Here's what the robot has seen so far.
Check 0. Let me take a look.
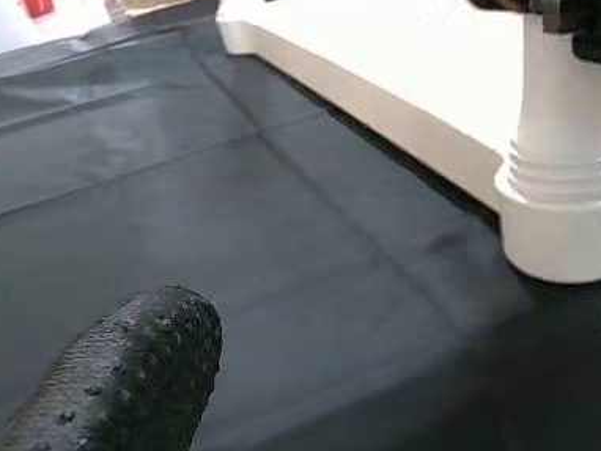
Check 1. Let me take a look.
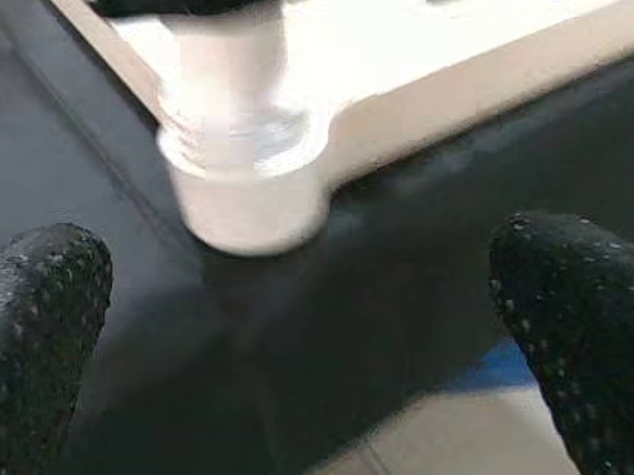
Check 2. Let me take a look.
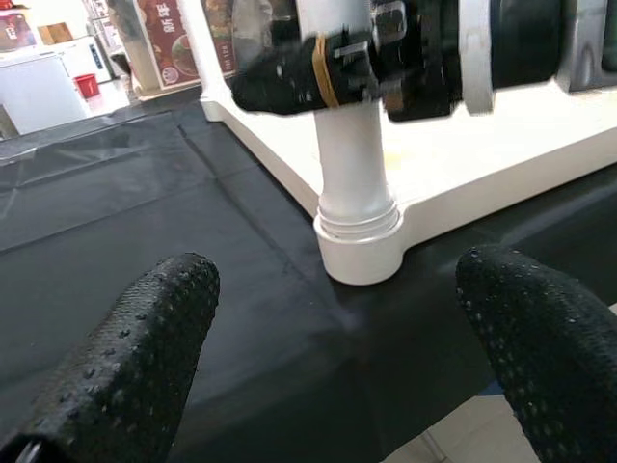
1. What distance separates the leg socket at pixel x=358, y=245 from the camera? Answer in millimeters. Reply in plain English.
204 millimetres from the camera.
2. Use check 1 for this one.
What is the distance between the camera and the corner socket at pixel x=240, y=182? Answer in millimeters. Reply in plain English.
Estimated at 184 millimetres.
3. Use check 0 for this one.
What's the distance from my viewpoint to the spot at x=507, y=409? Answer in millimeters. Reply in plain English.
It's roughly 204 millimetres from the lens.
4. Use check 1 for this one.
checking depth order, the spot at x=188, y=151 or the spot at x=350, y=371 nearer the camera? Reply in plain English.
That would be the spot at x=188, y=151.
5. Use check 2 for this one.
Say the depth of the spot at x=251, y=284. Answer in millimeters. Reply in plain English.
The camera is 242 millimetres from the spot at x=251, y=284.
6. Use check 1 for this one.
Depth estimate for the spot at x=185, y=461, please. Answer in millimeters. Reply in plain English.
194 millimetres, roughly.
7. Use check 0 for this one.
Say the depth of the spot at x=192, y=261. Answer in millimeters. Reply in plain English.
Roughly 300 millimetres from the viewpoint.
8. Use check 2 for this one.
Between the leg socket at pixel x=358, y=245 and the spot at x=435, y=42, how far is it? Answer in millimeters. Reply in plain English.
103 millimetres
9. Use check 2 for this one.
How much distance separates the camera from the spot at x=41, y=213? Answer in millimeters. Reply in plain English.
Roughly 385 millimetres from the viewpoint.
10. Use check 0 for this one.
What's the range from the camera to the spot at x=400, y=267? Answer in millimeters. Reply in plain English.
Its depth is about 258 millimetres.
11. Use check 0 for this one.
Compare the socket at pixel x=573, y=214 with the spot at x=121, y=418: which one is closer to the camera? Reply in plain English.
The spot at x=121, y=418, I think.
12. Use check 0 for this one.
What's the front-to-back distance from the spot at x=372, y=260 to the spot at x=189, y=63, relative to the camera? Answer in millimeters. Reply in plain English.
341 millimetres behind.
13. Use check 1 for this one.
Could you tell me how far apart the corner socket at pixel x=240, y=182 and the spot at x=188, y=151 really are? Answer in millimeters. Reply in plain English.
Roughly 18 millimetres.
